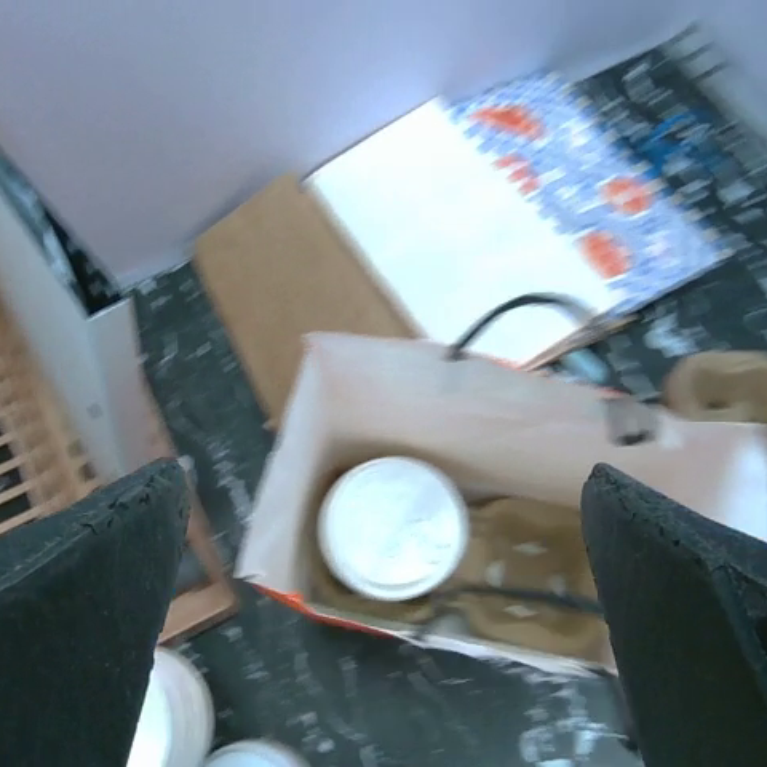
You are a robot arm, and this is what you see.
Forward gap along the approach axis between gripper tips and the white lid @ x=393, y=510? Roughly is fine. 14 cm in the pointing direction.
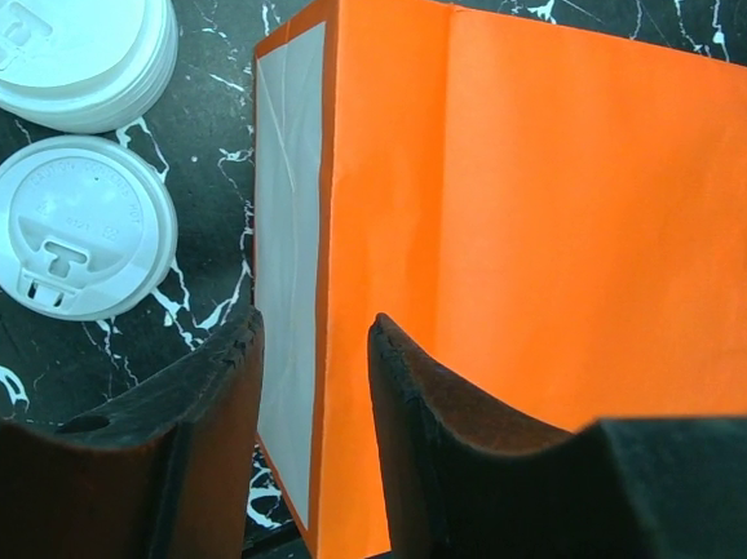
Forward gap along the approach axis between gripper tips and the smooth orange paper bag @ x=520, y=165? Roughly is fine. 9 cm in the pointing direction.
